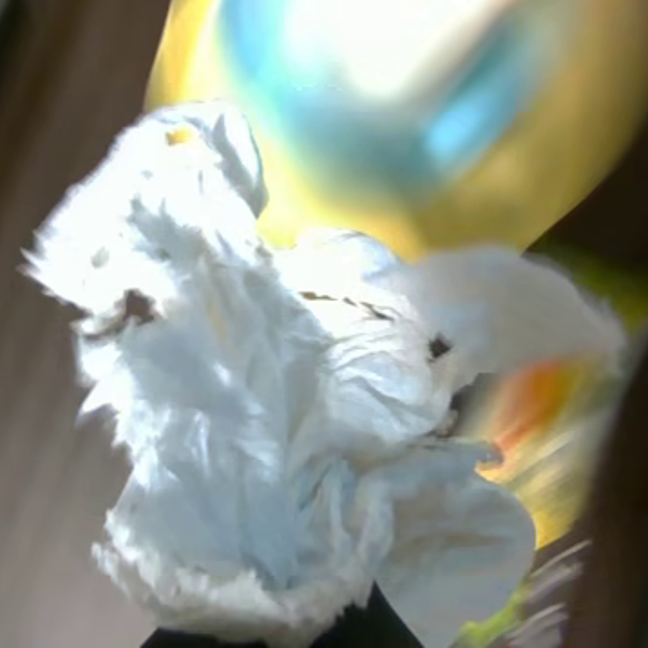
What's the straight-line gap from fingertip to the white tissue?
~0.023 meters
